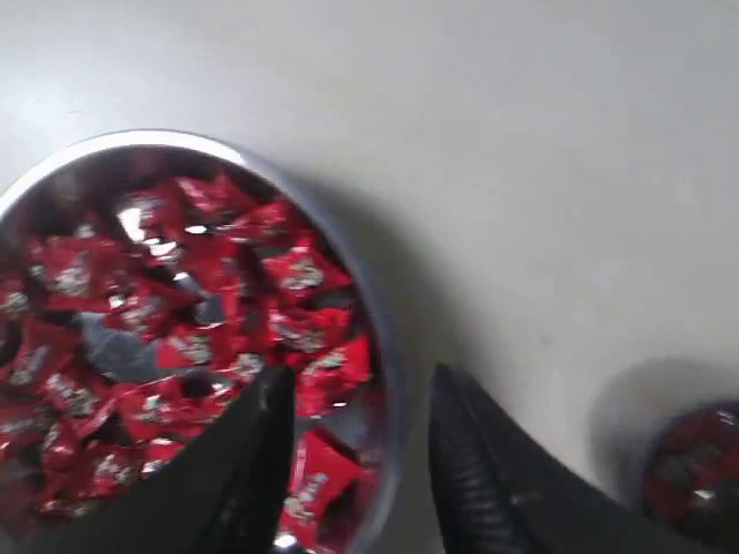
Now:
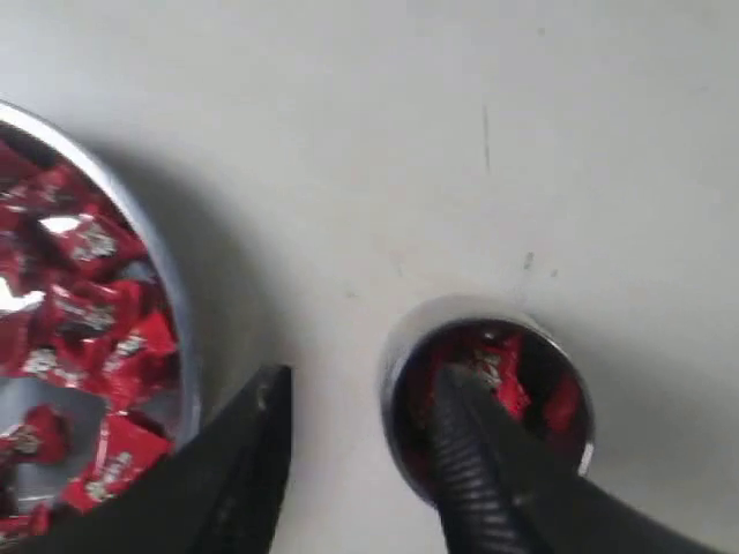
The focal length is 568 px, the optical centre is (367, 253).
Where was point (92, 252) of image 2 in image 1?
[303, 282]
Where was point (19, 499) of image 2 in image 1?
hidden
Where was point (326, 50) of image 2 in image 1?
[534, 91]
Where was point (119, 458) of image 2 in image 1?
[315, 478]
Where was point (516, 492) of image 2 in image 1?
on the gripper
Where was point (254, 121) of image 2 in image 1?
[455, 162]
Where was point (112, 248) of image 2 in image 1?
[321, 280]
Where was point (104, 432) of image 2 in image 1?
[301, 449]
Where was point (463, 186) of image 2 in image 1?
[679, 235]
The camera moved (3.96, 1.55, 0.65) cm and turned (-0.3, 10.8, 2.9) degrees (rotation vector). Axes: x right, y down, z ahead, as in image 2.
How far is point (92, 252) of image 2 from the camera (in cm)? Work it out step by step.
In image 1: (303, 282)
Lens distortion: small
Corrected for the turn = (303, 282) rotated by (0.3, -10.8, -2.9) degrees = (193, 286)
Parallax in x = 193 - 92 = 101 px
Pixels from centre = 193 - 367 = -174 px
Depth = (focal length × move right - pixels from centre × move ahead) / parallax = (568 × 3.96 - (-174) × 0.65) / 101 = (2249.28 - (-113.1)) / 101 = 2362.38 / 101 = 23.4 cm
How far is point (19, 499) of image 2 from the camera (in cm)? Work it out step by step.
In image 1: hidden, so can't triangulate
Depth by eye ≈ 25.5 cm
